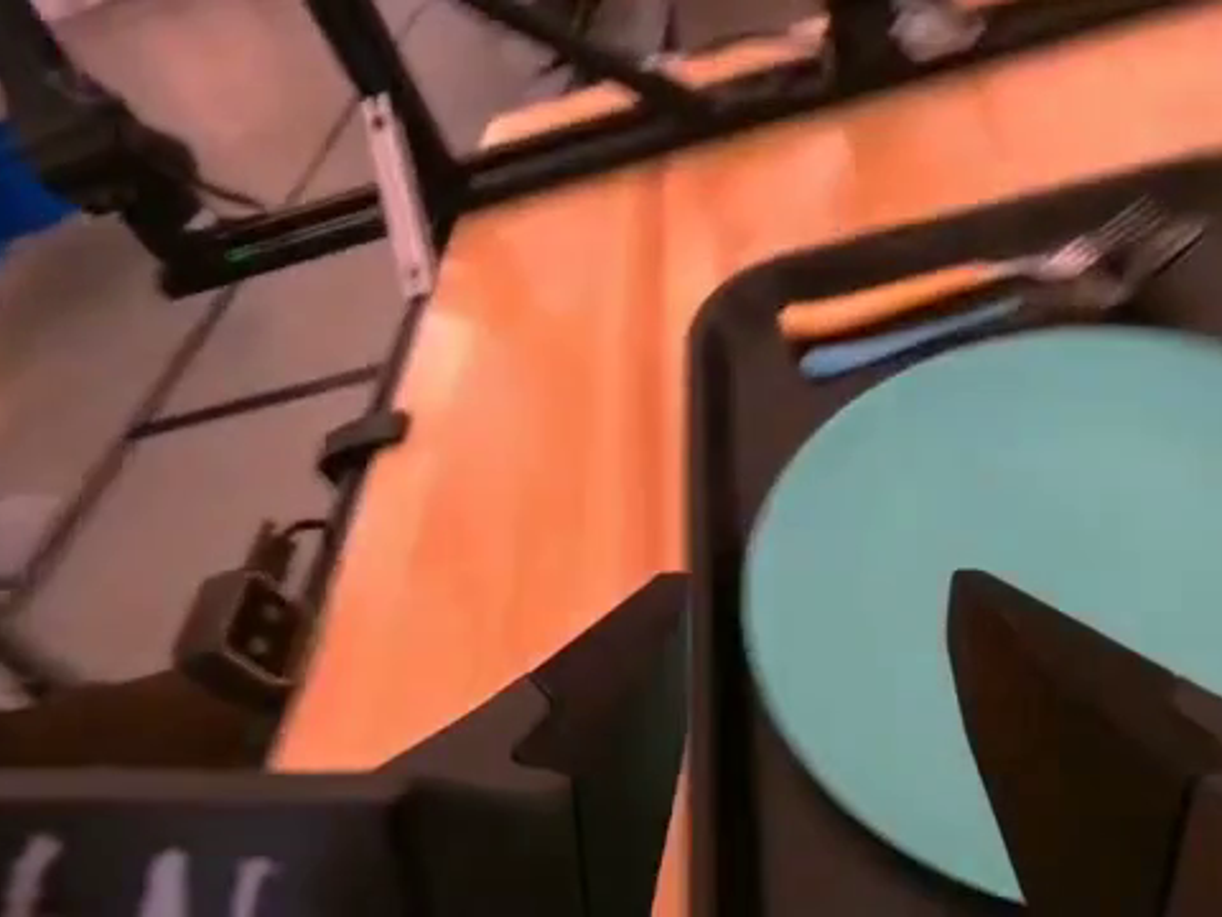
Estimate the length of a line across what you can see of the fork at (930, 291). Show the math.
Actual size ≈ 20.1 cm
Edges: (785, 336), (1168, 220)
Apparent size = sqrt((1168 - 785)^2 + (336 - 220)^2) = 400 px
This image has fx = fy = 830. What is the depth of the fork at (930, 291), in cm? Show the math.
Distance = focal length * actual size / apparent size = 830 * 20.1 / 400 = 41.7 cm
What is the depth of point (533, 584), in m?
0.380
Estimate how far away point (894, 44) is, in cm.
59.6
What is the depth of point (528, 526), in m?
0.407
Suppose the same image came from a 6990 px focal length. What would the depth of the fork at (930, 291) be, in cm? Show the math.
Distance = focal length * actual size / apparent size = 6990 * 20.1 / 400 = 351.2 cm
